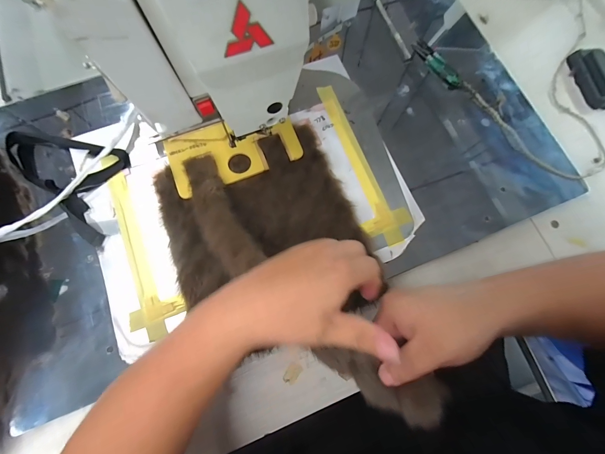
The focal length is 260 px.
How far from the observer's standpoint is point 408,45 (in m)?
0.451

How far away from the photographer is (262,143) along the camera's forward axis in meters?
0.380

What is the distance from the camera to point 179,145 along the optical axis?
0.373m

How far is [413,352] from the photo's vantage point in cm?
22.1

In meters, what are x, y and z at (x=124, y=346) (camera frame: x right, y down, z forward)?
(-0.220, 0.148, 0.323)

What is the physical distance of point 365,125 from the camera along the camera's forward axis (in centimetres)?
40.0

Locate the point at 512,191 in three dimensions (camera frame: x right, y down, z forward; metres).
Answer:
(0.309, -0.052, 0.386)

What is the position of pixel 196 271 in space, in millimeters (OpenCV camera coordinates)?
(-136, 57, 335)

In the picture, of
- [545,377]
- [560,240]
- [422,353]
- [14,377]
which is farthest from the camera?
[545,377]

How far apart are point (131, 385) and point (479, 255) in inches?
17.31

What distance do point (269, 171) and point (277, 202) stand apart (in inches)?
1.96

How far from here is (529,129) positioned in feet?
1.334

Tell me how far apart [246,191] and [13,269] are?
350 millimetres

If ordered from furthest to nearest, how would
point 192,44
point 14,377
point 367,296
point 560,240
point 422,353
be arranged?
point 560,240, point 14,377, point 367,296, point 422,353, point 192,44

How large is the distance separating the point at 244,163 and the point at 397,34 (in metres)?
0.364

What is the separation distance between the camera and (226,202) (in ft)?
1.084

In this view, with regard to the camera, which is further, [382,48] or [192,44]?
[382,48]

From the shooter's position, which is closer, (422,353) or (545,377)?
(422,353)

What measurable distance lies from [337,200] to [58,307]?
1.549 ft

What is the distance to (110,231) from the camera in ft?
1.163

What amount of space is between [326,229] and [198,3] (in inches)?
9.72

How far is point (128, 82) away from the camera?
19.5 centimetres
